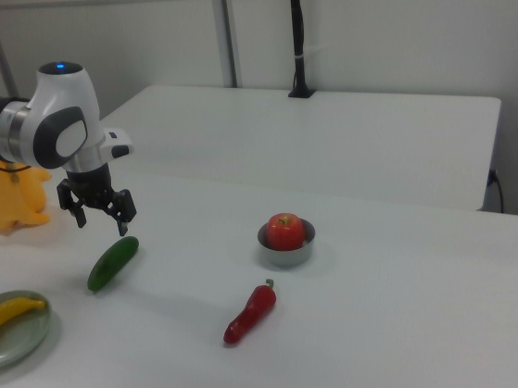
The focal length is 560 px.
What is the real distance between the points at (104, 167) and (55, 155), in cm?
15.8
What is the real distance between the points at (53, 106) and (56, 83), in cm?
3.9
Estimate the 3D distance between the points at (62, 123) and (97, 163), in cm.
13.7
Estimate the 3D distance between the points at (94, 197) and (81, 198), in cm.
2.5
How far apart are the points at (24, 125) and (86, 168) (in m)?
0.157
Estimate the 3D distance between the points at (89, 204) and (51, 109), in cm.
25.7
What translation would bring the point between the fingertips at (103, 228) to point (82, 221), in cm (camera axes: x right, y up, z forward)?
-4.2, 1.3, 0.7
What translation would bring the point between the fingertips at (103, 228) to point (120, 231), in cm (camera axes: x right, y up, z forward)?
3.9, -0.4, -3.1
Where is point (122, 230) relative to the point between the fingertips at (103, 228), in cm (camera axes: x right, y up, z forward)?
4.4, -0.3, -2.8
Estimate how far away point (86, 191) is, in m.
1.008
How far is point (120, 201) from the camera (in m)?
1.030
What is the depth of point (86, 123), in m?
0.923
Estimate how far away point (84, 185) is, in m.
1.000
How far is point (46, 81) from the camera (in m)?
0.866
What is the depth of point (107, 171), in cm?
102.4
